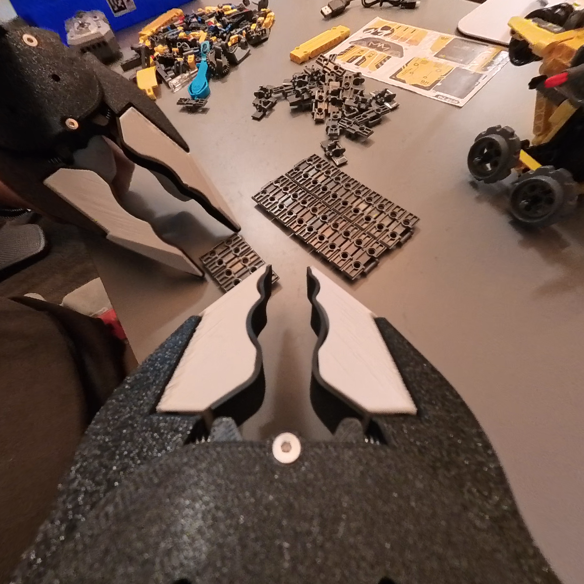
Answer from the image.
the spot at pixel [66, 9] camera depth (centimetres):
37.8
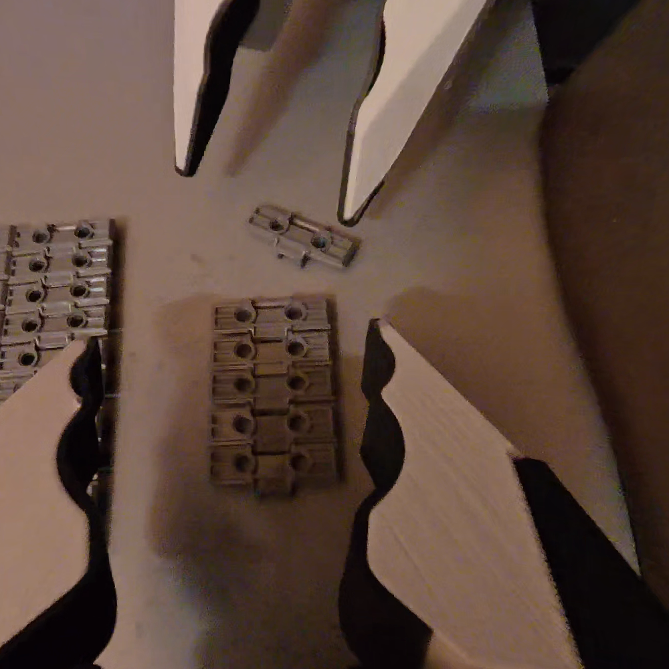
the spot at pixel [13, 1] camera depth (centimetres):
25.4
